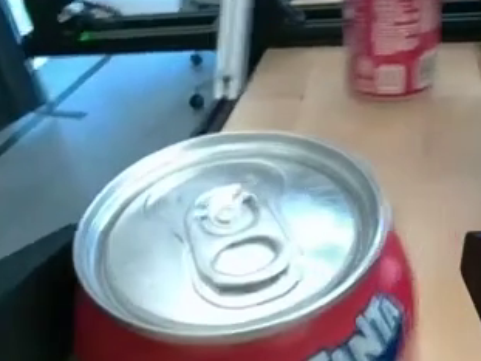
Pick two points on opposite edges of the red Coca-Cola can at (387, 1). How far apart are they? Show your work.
Real size ≈ 6.3 cm
Opposite edges: (344, 1), (440, 1)
Size in the image = 440 - 344 = 96 px
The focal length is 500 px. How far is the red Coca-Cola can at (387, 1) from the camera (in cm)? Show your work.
Depth = focal length * real size / size in the image = 500 * 6.3 / 96 = 32.8 cm
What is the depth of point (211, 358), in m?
0.072
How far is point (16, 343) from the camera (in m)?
0.076
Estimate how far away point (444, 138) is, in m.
0.321
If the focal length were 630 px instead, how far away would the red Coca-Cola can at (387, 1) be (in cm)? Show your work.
Depth = focal length * real size / size in the image = 630 * 6.3 / 96 = 41.3 cm
